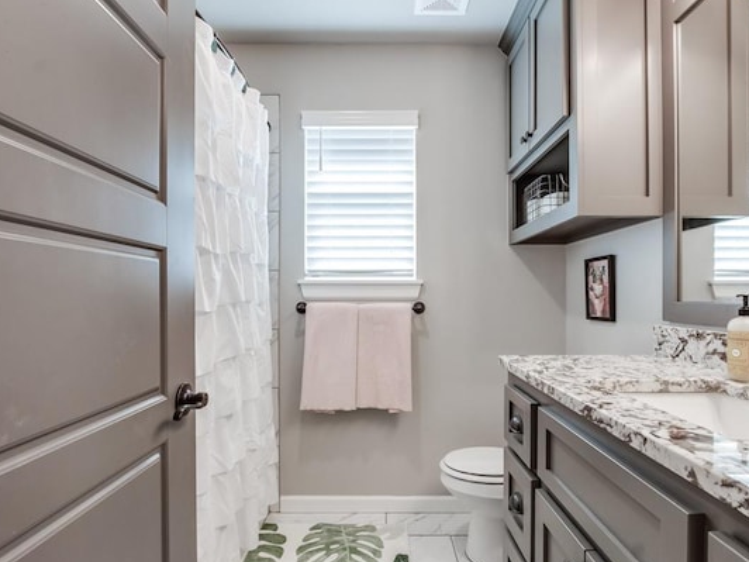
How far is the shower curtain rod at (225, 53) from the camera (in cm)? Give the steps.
Endpoints: (195, 14), (247, 88)
Real span ≈ 32.5 cm
Span in pixels = √((247 − 195)² + (88 − 14)²) = 90 px
Focal length ≈ 440 px
Depth = focal length × real span ÷ span in pixels = 440 × 32.5 ÷ 90 = 158.9 cm
